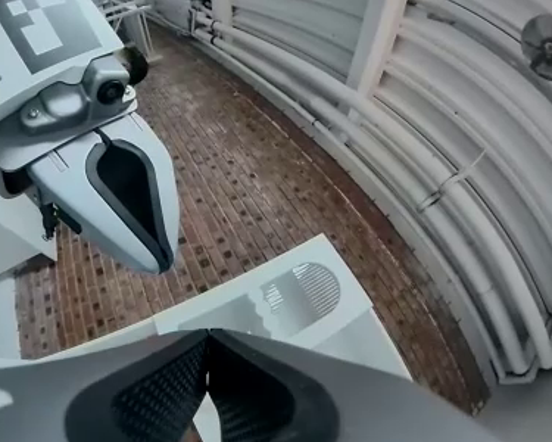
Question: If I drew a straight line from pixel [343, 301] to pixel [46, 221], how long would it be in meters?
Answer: 1.42 metres

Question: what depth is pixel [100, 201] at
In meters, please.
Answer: 0.10 metres

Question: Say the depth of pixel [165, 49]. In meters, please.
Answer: 2.17 metres

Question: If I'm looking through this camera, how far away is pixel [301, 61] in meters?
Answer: 1.25 metres

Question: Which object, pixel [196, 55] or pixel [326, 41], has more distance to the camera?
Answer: pixel [196, 55]

